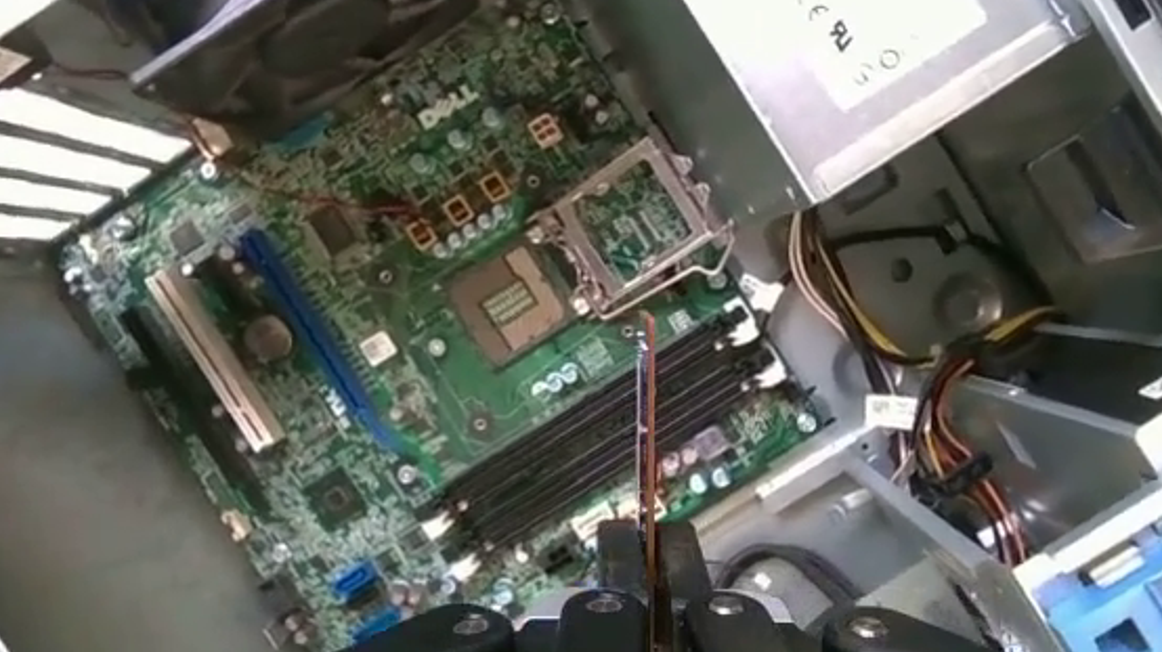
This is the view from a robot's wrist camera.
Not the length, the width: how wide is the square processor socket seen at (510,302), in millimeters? I'd put it at 41 mm.
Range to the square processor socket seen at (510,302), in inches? It's about 14 in away.
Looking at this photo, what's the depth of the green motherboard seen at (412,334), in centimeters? 35 cm, roughly.
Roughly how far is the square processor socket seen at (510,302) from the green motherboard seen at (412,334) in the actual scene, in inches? It comes to 2 in.
